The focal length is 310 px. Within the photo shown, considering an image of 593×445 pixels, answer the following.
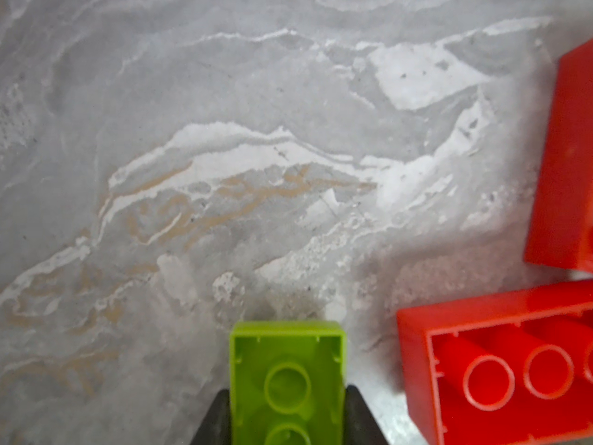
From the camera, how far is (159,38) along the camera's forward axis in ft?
0.314

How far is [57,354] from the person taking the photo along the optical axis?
0.306ft

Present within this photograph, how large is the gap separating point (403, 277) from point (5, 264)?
0.124 metres

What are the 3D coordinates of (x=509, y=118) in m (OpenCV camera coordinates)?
(0.069, -0.031, 0.104)

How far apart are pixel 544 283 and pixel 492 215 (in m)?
0.027

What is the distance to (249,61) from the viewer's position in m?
0.098

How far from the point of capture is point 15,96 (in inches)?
3.64

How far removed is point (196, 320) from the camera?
0.096 metres

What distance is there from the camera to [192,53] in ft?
0.316

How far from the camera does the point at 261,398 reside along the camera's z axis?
8.6cm

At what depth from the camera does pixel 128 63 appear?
0.312ft

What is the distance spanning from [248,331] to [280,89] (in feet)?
0.225

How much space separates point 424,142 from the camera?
102 millimetres

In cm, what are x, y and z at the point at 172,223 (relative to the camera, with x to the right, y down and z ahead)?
(-3.9, 0.1, 9.6)

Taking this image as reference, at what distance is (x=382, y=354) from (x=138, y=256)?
82 millimetres

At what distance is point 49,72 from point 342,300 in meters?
0.112

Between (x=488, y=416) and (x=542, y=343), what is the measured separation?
0.91 inches

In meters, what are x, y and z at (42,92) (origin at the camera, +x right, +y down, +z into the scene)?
(-0.078, -0.037, 0.093)
